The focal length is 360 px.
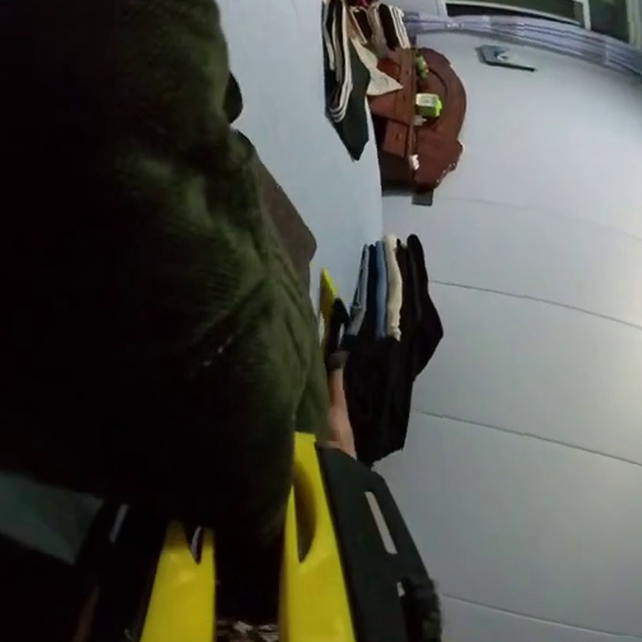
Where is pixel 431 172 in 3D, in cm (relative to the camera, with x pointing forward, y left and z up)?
(196.1, -61.5, 83.7)

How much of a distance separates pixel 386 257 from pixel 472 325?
58.5 centimetres

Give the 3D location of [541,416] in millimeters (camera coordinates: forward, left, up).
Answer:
(1263, -870, -295)

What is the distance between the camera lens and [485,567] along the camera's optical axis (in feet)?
3.33

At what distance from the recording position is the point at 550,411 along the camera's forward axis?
1.26m

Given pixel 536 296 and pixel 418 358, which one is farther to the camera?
pixel 536 296

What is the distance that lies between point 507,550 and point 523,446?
38.2 centimetres

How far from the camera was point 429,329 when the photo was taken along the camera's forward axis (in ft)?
3.45

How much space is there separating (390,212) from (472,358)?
0.92 metres

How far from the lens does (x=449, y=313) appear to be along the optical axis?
1.57 meters

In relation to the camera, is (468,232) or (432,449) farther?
(468,232)

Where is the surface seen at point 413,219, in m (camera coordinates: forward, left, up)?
(1.916, -0.487, 0.544)

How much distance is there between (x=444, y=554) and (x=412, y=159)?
1.87 m

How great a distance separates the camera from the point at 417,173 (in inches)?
77.45

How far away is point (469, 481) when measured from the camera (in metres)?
1.19

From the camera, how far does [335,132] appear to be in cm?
88.9

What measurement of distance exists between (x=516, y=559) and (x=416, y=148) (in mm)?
2081

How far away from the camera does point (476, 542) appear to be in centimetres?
106.7

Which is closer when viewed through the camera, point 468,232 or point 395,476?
point 395,476

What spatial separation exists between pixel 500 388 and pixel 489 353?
0.15 metres

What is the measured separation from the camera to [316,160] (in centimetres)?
76.3
